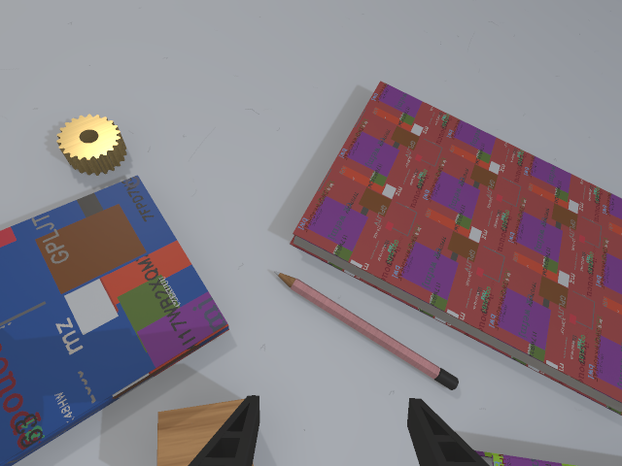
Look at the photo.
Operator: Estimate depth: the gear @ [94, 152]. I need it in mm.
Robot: 248 mm
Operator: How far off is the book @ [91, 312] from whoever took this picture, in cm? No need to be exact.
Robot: 21 cm
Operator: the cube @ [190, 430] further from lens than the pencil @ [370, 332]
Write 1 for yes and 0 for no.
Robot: 0
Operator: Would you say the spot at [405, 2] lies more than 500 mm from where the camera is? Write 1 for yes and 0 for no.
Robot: 0
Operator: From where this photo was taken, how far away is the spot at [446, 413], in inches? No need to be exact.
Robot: 9 in
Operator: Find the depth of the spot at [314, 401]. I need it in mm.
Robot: 222 mm
